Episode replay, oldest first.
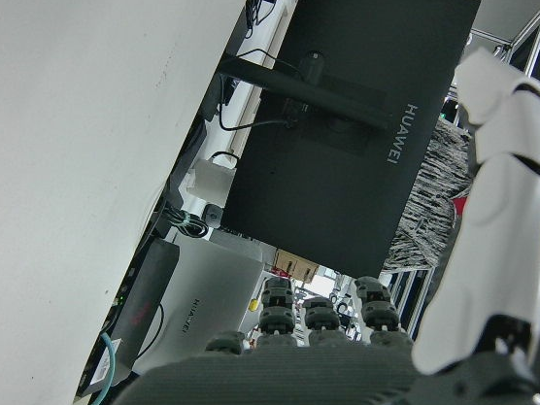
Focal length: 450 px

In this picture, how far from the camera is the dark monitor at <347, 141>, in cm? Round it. I'd estimate 80 centimetres.
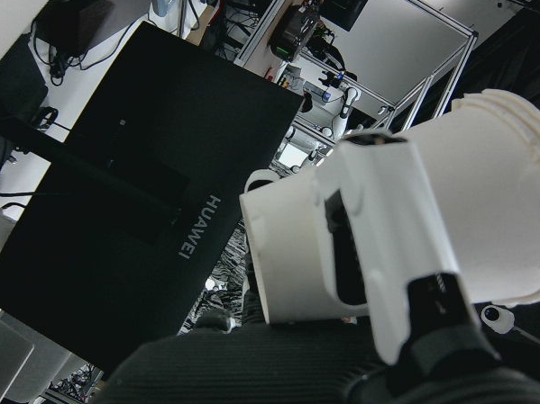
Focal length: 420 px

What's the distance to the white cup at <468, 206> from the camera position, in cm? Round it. The white cup at <468, 206> sits about 12 centimetres away.
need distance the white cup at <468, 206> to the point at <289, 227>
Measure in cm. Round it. The distance is about 5 centimetres.
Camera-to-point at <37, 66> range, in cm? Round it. Looks like 62 centimetres.
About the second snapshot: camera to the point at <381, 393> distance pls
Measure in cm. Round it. I'd estimate 8 centimetres.
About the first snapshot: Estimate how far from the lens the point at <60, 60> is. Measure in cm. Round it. 34 centimetres.
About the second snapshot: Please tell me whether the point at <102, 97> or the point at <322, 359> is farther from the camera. The point at <102, 97>, by depth.
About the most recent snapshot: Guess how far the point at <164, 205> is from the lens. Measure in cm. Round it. It's about 59 centimetres away.
